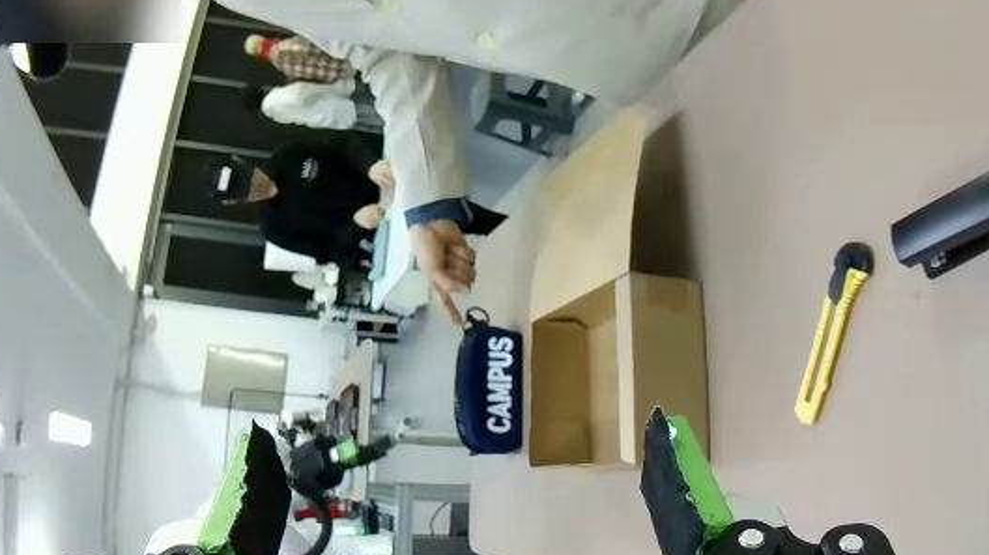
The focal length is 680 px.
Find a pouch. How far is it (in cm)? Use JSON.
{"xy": [490, 391], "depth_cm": 105.5}
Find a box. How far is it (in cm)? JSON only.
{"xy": [623, 367], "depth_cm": 61.5}
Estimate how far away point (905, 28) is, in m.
0.415
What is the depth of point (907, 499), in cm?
36.9
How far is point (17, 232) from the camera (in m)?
3.028
